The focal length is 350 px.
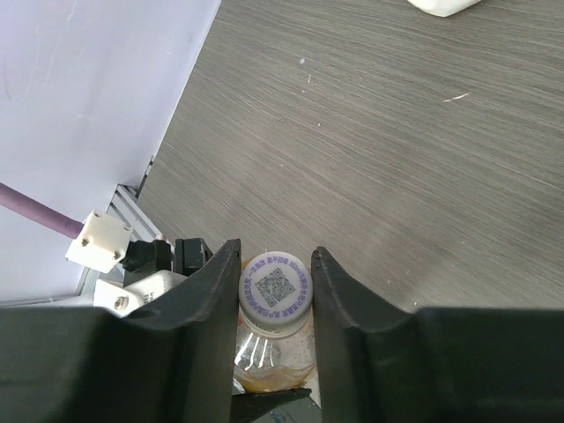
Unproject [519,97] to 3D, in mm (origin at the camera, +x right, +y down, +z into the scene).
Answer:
(218, -105, 315)

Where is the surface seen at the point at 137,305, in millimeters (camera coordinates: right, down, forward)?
(-55, 36, 130)

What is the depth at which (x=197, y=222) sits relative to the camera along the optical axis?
55.1 centimetres

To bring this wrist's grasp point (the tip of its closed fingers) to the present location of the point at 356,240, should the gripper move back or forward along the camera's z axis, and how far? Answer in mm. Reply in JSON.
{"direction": "forward", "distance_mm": 246}

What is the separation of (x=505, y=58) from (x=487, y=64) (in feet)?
0.048

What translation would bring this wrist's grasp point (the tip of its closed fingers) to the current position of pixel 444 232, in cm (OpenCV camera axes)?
(16.4, 0.3, 19.3)

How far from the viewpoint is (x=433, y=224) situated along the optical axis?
1.145 feet

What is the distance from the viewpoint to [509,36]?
1.061 feet

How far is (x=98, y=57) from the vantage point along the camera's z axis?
54.9 cm

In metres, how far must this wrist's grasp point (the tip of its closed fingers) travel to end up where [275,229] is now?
0.313

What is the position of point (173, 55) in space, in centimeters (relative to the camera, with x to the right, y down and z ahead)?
(-20.2, -28.4, 62.8)

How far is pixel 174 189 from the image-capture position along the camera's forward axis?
595mm

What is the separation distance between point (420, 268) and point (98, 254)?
30.8 cm

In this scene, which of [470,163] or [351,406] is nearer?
[351,406]

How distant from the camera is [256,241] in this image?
1.570ft

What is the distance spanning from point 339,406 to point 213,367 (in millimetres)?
33

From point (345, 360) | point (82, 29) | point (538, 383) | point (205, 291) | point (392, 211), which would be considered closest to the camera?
point (538, 383)

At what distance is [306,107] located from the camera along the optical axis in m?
0.450

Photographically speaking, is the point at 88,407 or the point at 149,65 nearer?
the point at 88,407

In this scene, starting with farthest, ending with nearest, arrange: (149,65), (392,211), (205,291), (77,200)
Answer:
(77,200) → (149,65) → (392,211) → (205,291)

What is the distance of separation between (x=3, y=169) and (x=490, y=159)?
26.72 inches

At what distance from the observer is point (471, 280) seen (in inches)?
12.78

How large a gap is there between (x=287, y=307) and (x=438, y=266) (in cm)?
26.3

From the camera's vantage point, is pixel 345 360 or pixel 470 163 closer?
pixel 345 360

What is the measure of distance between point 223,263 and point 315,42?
415 millimetres

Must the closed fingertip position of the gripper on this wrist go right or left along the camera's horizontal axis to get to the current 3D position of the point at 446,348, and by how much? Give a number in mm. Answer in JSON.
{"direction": "right", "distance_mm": 19}

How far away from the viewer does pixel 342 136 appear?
0.417 m
